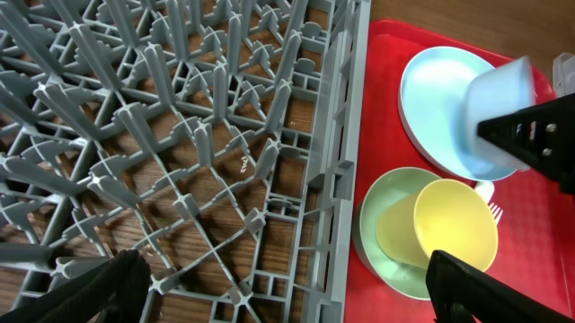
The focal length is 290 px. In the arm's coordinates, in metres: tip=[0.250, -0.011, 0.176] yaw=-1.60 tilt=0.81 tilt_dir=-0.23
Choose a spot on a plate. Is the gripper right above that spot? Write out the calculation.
Plate: pixel (442, 70)
Going straight down, the gripper lands at: (244, 262)
Offset right in the image ~ 0.250 m
Offset up in the image ~ 0.247 m
Image right, in the arm's axes = (cos(yaw), sin(yaw)) = (cos(-1.60), sin(-1.60)) = (-0.029, -1.000)
Image up, in the arm's axes = (-sin(yaw), cos(yaw)) = (1.000, -0.029)
Move = offset right * image right + offset up * image up = 0.250 * (-0.029, -1.000) + 0.247 * (1.000, -0.029) = (0.240, -0.257) m
New position = tip + move = (0.250, -0.011) + (0.240, -0.257) = (0.490, -0.268) m
Distance to move = sqrt(0.240**2 + (-0.257)**2) = 0.352 m
Lined up (within 0.02 m)? 0.352 >= 0.02, so no
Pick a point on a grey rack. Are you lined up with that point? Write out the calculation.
Grey rack: pixel (92, 54)
Going straight down, the gripper lands at: (244, 262)
Offset right in the image ~ -0.134 m
Offset up in the image ~ 0.156 m
Image right, in the arm's axes = (cos(yaw), sin(yaw)) = (cos(-1.60), sin(-1.60)) = (-0.029, -1.000)
Image up, in the arm's axes = (-sin(yaw), cos(yaw)) = (1.000, -0.029)
Move = offset right * image right + offset up * image up = -0.134 * (-0.029, -1.000) + 0.156 * (1.000, -0.029) = (0.160, 0.129) m
New position = tip + move = (0.250, -0.011) + (0.160, 0.129) = (0.410, 0.118) m
Distance to move = sqrt(0.160**2 + 0.129**2) = 0.206 m
Lined up (within 0.02 m)? 0.206 >= 0.02, so no
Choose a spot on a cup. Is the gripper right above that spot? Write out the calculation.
Cup: pixel (440, 220)
Going straight down, the gripper lands at: (244, 262)
Offset right in the image ~ 0.177 m
Offset up in the image ~ 0.039 m
Image right, in the arm's axes = (cos(yaw), sin(yaw)) = (cos(-1.60), sin(-1.60)) = (-0.029, -1.000)
Image up, in the arm's axes = (-sin(yaw), cos(yaw)) = (1.000, -0.029)
Move = offset right * image right + offset up * image up = 0.177 * (-0.029, -1.000) + 0.039 * (1.000, -0.029) = (0.034, -0.178) m
New position = tip + move = (0.250, -0.011) + (0.034, -0.178) = (0.284, -0.189) m
Distance to move = sqrt(0.034**2 + (-0.178)**2) = 0.181 m
Lined up (within 0.02 m)? 0.181 >= 0.02, so no
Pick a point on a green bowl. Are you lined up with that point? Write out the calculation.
Green bowl: pixel (404, 180)
Going straight down, the gripper lands at: (244, 262)
Offset right in the image ~ 0.157 m
Offset up in the image ~ 0.082 m
Image right, in the arm's axes = (cos(yaw), sin(yaw)) = (cos(-1.60), sin(-1.60)) = (-0.029, -1.000)
Image up, in the arm's axes = (-sin(yaw), cos(yaw)) = (1.000, -0.029)
Move = offset right * image right + offset up * image up = 0.157 * (-0.029, -1.000) + 0.082 * (1.000, -0.029) = (0.077, -0.159) m
New position = tip + move = (0.250, -0.011) + (0.077, -0.159) = (0.327, -0.170) m
Distance to move = sqrt(0.077**2 + (-0.159)**2) = 0.177 m
Lined up (within 0.02 m)? 0.177 >= 0.02, so no
